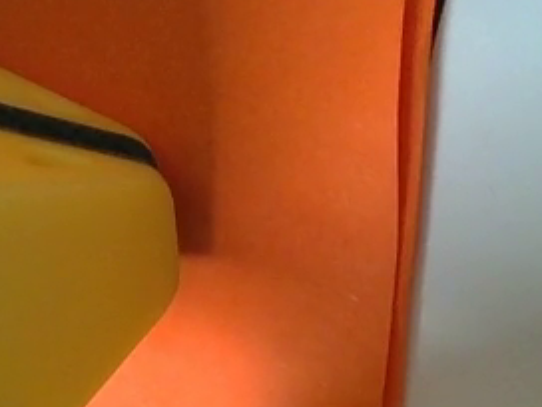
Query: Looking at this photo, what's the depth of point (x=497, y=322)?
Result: 2.9in.
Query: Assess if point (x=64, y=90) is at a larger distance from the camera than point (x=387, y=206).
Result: Yes.
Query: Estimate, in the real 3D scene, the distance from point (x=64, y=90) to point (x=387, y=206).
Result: 1.8in.
